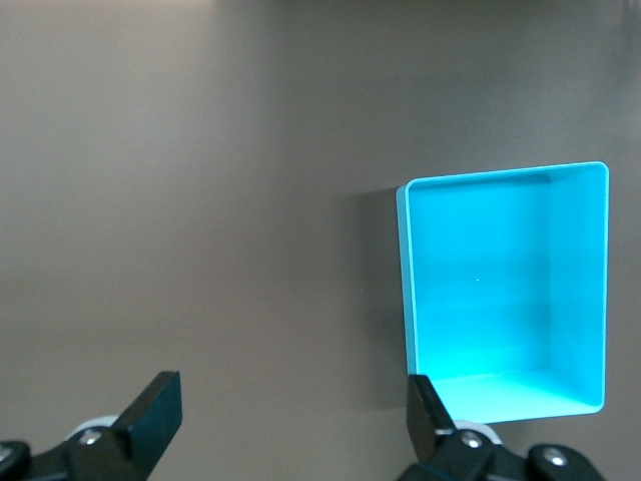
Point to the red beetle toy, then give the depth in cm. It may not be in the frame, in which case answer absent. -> absent
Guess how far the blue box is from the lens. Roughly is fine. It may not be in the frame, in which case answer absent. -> 57 centimetres
